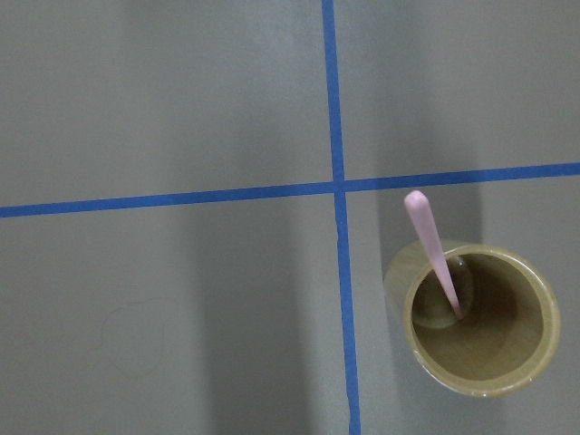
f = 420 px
### Give an estimate of the distance between the spot at pixel (442,390) and the spot at pixel (246,207). Answer in centimeters. A rough figure will do.
Approximately 23 cm.

### How far is the spot at pixel (503,24) from where the picture was taken? Answer in centimeters. A rough figure will do.
Approximately 35 cm.

### How far would I have to move to get from the spot at pixel (94,218) to the spot at pixel (424,141) in a straight line? Answer in centimeters. A rough figure will do.
Estimated: 30 cm.

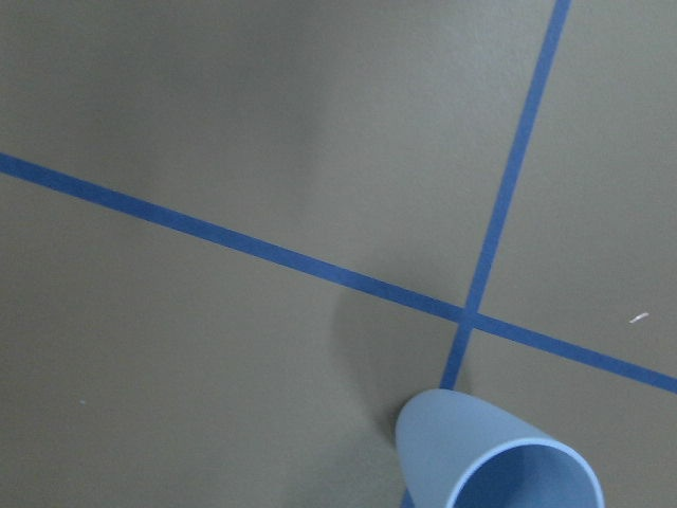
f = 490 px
### Give an estimate of the distance between the spot at pixel (496,155) and the spot at pixel (234,266). Answer in centimeters. A rough figure will do.
Approximately 18 cm.

### How far is the spot at pixel (234,266) from where the picture was taken? Answer in centimeters. A rough figure will do.
Approximately 29 cm.

### How far would I have to move to get from the spot at pixel (84,471) to the spot at pixel (454,156) in a straight line? Answer in centimeters. A rough figure will do.
Estimated: 29 cm.

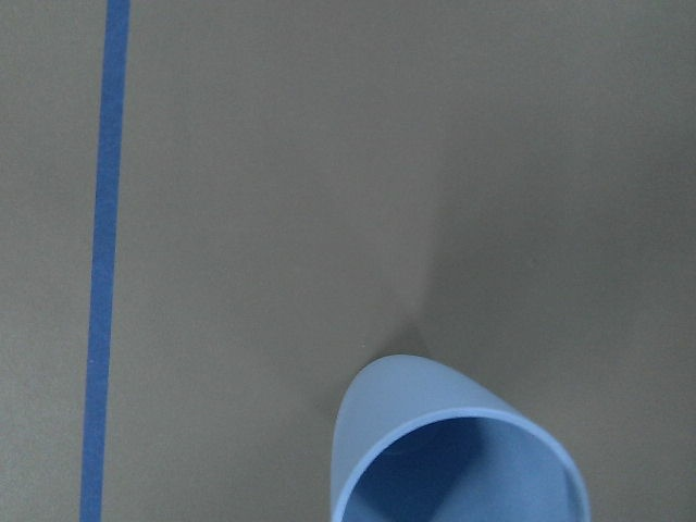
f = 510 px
### Give an estimate of the distance between the spot at pixel (561,218) and the spot at pixel (182,187). Answer in centimeters. A rough figure will do.
Approximately 18 cm.

### How far is the spot at pixel (182,187) from where the picture was taken? Answer in centimeters. A rough figure will do.
Approximately 23 cm.

### How far would I have to move to get from the spot at pixel (274,51) to the spot at pixel (285,289) in a straight line? Answer in centimeters. A rough figure will do.
Estimated: 11 cm.

